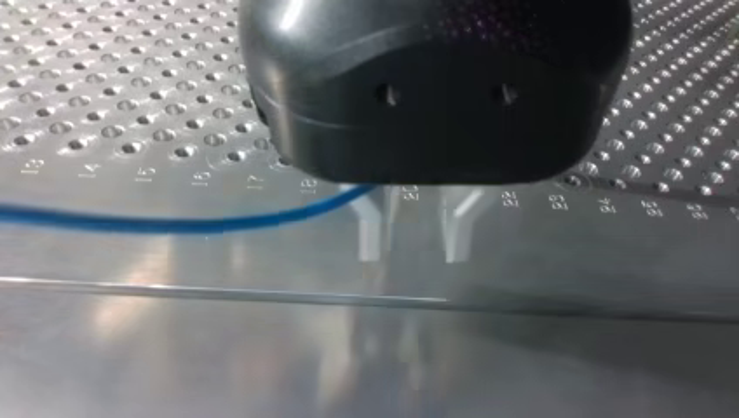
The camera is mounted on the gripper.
Need depth of the thin post at pixel (216, 293) from the camera. Measure in inches.
Answer:
Roughly 6.4 inches
Determine the distance from the thin post at pixel (216, 293) to the surface at (18, 283). Measure in inches.
Answer:
Roughly 2.2 inches
camera to the surface at (431, 272) distance pls
Measure in inches.
Answer:
Roughly 7.0 inches
